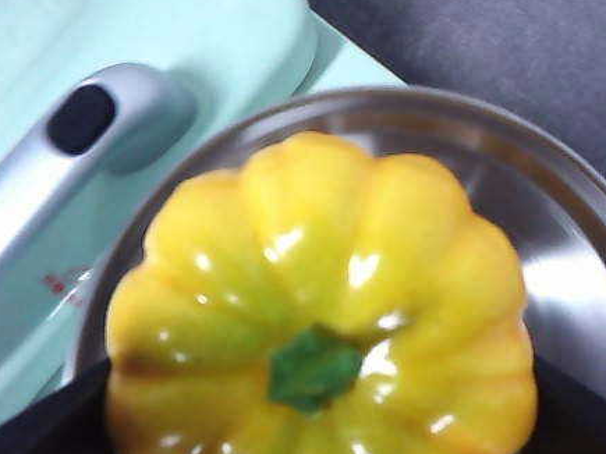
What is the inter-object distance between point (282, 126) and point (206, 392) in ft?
0.28

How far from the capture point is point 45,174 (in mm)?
187

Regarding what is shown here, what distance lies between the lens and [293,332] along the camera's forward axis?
9.7cm

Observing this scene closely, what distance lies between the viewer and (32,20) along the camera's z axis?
0.773 ft

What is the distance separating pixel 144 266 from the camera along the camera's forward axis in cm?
10.6

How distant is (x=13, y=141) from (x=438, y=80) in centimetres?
19.2

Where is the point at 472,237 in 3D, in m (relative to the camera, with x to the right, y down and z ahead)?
(0.028, 0.002, 0.102)

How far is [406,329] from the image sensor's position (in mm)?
97

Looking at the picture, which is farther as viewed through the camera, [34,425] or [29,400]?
[29,400]

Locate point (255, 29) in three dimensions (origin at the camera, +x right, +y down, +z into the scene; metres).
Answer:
(-0.017, -0.071, 0.228)

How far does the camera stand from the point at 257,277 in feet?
0.32

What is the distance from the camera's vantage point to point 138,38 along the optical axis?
0.757 feet

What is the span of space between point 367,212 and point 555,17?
10.01 inches

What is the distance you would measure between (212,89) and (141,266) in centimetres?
13.3

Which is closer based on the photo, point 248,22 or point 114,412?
point 114,412

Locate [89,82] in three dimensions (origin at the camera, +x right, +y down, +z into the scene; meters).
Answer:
(-0.064, -0.043, 0.190)

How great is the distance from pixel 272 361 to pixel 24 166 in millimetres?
126

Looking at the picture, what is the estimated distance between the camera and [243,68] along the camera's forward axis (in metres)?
0.23

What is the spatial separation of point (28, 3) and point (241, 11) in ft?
0.26

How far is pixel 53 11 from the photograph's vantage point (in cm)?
23.5

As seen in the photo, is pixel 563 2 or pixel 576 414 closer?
pixel 576 414

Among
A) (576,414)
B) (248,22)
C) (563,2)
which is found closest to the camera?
(576,414)

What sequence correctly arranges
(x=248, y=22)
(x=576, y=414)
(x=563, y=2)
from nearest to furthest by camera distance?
(x=576, y=414) → (x=248, y=22) → (x=563, y=2)
